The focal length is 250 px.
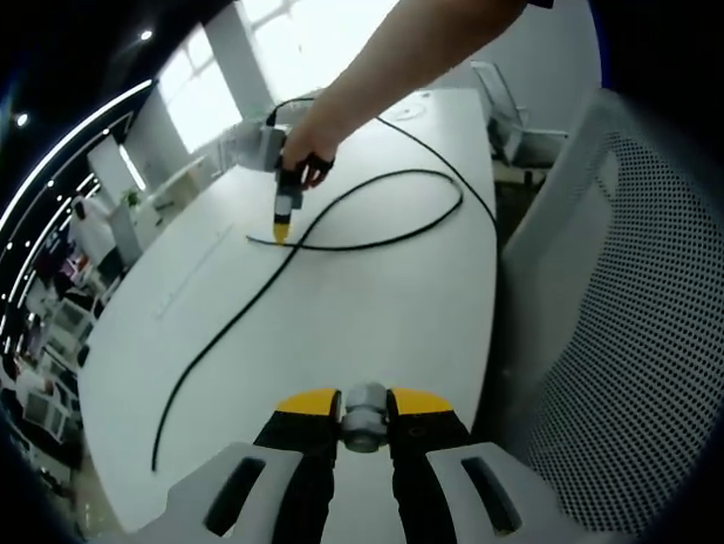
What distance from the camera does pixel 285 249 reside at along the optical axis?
421mm

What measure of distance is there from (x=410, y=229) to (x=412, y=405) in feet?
1.00

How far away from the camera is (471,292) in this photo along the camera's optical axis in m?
0.26

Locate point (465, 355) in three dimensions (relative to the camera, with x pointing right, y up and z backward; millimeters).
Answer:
(100, -80, -215)

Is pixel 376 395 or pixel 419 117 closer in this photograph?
pixel 376 395

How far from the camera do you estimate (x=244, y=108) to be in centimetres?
230.7

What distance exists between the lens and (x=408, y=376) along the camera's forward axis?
21.8 centimetres

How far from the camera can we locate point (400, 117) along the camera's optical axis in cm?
88.4

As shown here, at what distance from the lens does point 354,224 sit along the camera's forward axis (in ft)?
1.35

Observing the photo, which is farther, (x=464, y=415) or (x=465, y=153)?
(x=465, y=153)

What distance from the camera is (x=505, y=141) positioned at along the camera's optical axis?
3.366 feet

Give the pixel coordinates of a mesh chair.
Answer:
[616,289]

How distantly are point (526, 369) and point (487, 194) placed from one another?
0.31 metres

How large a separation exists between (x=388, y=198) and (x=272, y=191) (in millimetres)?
376

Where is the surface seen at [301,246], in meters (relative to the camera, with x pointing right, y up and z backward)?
(-0.102, 0.043, -0.409)

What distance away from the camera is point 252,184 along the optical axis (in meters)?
0.77

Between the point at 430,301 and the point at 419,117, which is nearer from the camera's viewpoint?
the point at 430,301

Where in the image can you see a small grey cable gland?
(364, 422)

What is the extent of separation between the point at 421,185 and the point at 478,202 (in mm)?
122
